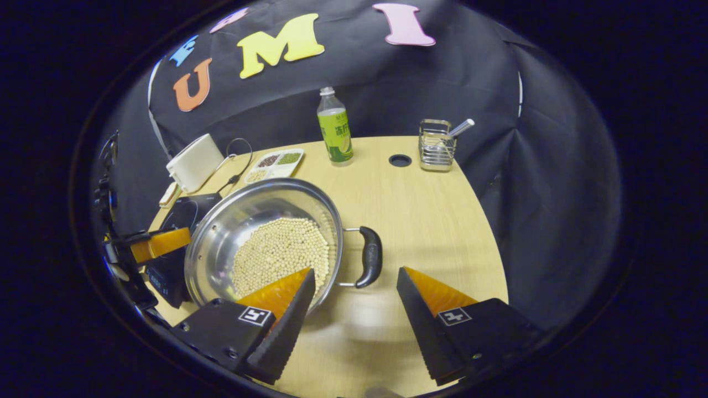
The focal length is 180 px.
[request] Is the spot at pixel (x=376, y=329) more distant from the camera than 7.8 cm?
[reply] Yes.
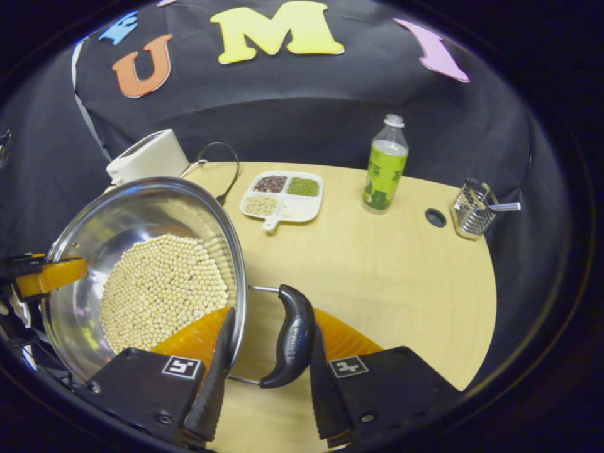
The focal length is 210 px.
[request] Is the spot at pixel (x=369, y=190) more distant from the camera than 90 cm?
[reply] No.
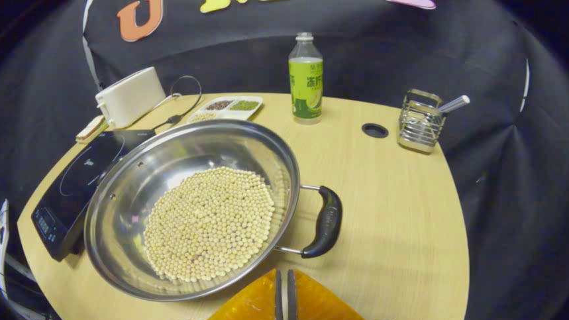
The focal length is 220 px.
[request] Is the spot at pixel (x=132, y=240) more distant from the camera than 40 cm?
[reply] No.
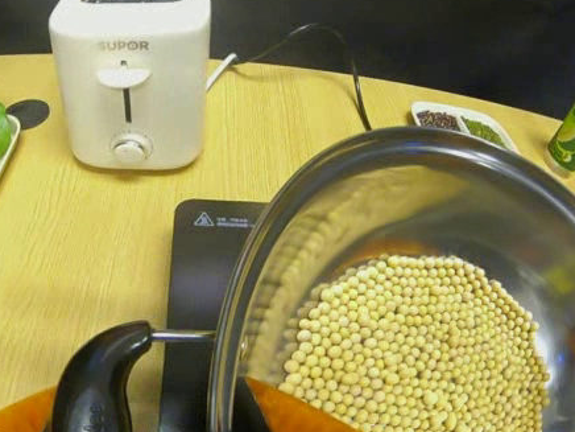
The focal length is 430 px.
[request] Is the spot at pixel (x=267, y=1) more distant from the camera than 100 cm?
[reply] No.
